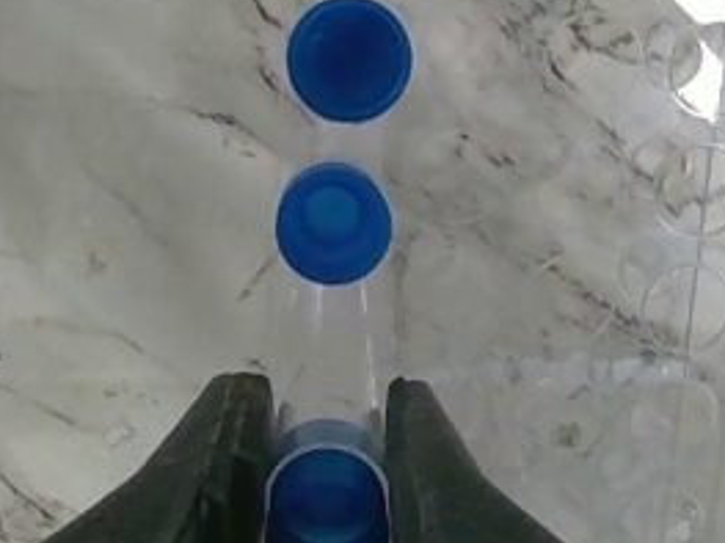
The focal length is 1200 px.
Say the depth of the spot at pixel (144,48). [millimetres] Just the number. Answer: 211
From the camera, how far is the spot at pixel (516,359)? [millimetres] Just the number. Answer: 225
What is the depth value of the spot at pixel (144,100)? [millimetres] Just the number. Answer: 214
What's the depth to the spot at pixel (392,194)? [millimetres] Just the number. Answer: 217
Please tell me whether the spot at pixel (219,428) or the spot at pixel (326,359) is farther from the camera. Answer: spot at pixel (326,359)
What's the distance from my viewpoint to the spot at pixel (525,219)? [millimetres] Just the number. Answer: 218
